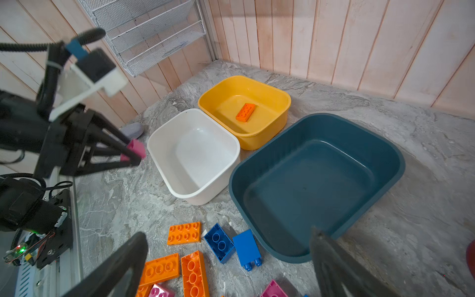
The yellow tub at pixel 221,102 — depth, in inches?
21.3 inches
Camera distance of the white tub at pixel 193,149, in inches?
17.9 inches
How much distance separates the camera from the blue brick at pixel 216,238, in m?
0.287 meters
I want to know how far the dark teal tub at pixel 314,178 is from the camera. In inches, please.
12.3 inches
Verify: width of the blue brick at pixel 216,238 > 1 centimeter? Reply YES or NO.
YES
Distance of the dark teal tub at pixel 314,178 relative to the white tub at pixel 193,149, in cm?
29.6 centimeters
